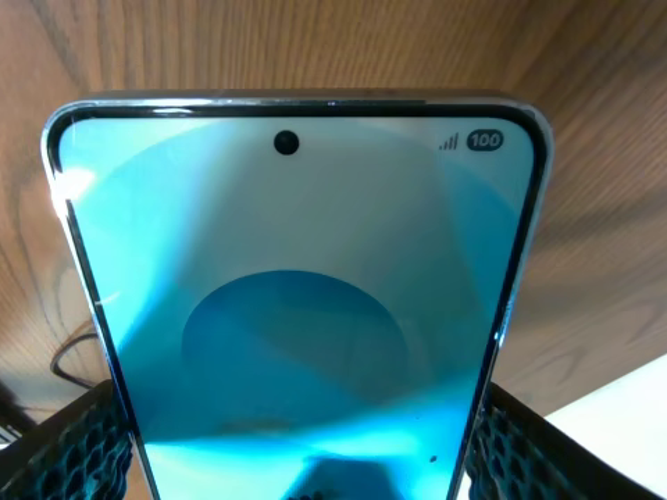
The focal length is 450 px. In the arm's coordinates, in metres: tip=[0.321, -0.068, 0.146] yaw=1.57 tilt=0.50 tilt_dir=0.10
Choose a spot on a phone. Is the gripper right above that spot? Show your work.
Phone: pixel (299, 227)
Spot straight below the gripper: (288, 410)
Offset right in the image ≈ 0.002 m
Offset up in the image ≈ 0.043 m
Image right, in the arm's axes = (cos(yaw), sin(yaw)) = (cos(1.57), sin(1.57)) = (0.001, 1.000)
Image up, in the arm's axes = (-sin(yaw), cos(yaw)) = (-1.000, 0.001)
Move = offset right × image right + offset up × image up = 0.002 × (0.001, 1.000) + 0.043 × (-1.000, 0.001) = (-0.043, 0.002) m
Target = tip + move = (0.321, -0.068) + (-0.043, 0.002) = (0.278, -0.066) m
Length of the move = √((-0.043)² + 0.002²) = 0.043 m
Lined up (within 0.02 m)? 0.043 ≥ 0.02, so no
